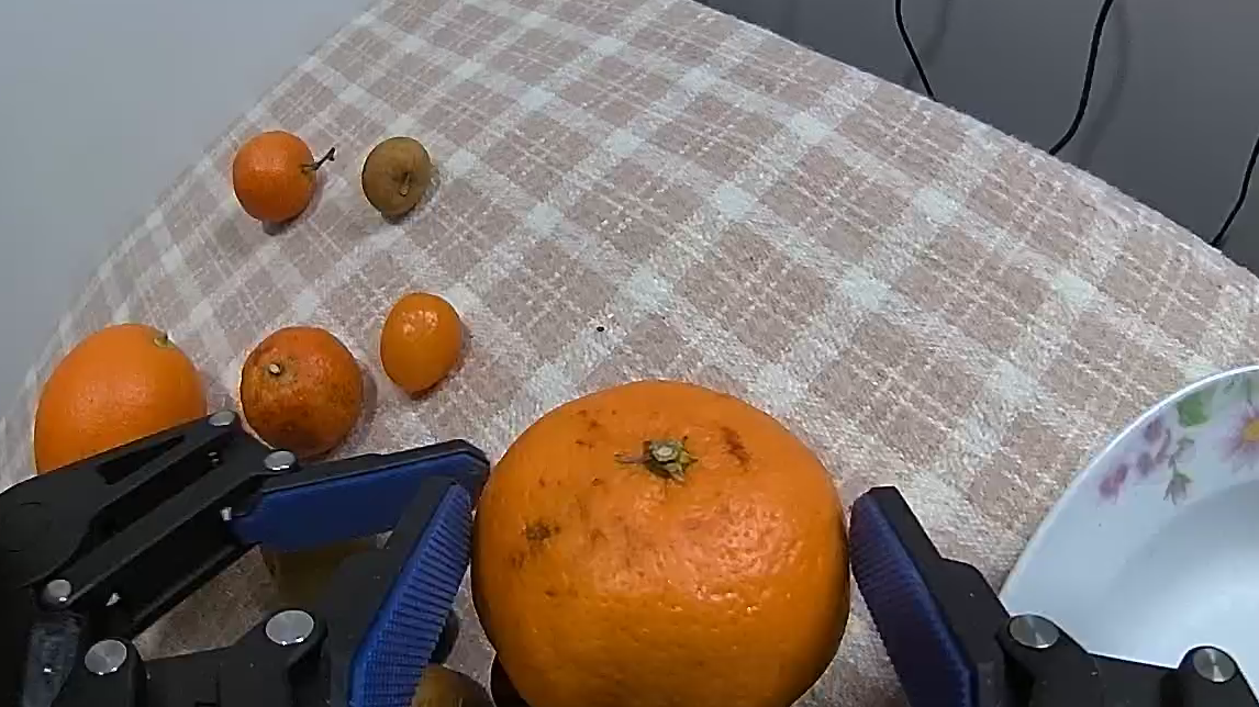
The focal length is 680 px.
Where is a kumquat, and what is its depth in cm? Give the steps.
Location: (421, 341)
Opposite edges: (389, 311), (451, 374)
Size in pixels = √((451 − 389)² + (374 − 311)²) = 88 px
Actual size ≈ 2.6 cm
Distance from the camera = focal length × actual size / size in pixels = 680 × 2.6 / 88 = 20.1 cm
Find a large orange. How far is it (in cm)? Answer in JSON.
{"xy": [660, 561], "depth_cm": 9.6}
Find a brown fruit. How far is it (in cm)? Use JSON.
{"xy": [396, 177], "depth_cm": 21.8}
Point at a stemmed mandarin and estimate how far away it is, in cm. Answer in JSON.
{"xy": [273, 177], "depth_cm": 22.7}
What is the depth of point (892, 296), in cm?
17.5
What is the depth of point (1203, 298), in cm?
15.2
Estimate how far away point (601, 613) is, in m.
0.094
